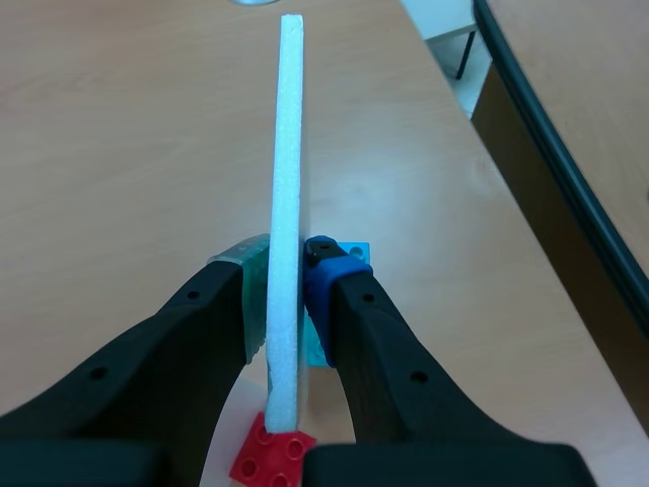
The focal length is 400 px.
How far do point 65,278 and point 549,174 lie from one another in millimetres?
354

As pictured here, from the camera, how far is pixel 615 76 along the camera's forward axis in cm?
31.7

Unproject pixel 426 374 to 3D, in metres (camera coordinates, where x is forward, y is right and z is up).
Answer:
(0.062, 0.015, -0.021)

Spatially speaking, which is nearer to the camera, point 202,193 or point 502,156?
point 202,193

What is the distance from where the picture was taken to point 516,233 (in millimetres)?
262

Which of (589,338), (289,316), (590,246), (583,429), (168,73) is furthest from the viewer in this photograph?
(168,73)

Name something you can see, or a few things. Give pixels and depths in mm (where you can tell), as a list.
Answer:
- cyan brick (353, 254)
- small red brick (272, 457): 190 mm
- white foam card (287, 152): 96 mm

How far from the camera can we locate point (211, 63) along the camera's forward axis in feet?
1.142

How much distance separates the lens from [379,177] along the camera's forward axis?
286 millimetres

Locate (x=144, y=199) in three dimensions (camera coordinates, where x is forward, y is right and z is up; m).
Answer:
(0.286, -0.135, 0.030)

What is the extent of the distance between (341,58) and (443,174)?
5.68 inches

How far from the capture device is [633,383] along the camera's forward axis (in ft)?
0.857

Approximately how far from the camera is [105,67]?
353mm

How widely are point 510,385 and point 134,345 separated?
0.702 feet

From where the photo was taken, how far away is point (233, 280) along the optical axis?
3.75 inches

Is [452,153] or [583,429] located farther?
[452,153]

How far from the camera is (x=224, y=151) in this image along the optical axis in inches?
11.90

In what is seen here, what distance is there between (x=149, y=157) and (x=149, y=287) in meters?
0.108
